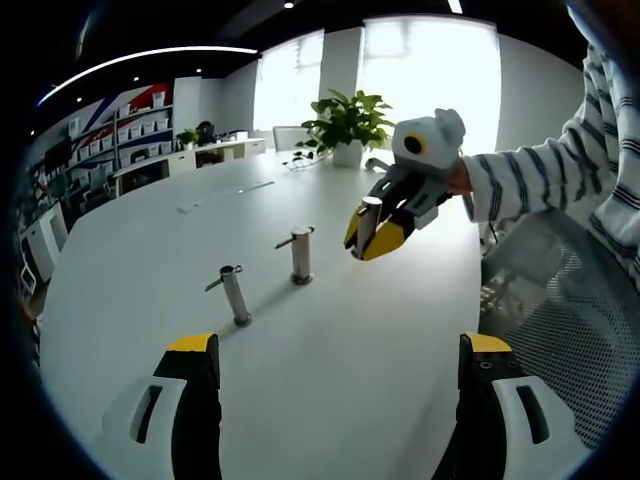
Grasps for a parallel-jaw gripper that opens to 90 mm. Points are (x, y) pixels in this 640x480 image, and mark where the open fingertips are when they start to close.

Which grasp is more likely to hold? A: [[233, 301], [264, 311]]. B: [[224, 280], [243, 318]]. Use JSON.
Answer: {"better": "B", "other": "finger_hits_object"}

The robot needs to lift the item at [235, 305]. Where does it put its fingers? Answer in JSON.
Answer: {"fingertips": [[222, 291], [249, 301]]}

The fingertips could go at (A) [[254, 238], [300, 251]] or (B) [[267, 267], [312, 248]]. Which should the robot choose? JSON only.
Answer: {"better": "B", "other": "finger_hits_object"}

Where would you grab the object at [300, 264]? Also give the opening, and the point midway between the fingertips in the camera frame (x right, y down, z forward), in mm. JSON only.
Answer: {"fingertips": [[285, 248], [312, 265]], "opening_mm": 45, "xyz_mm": [-42, 13, 229]}

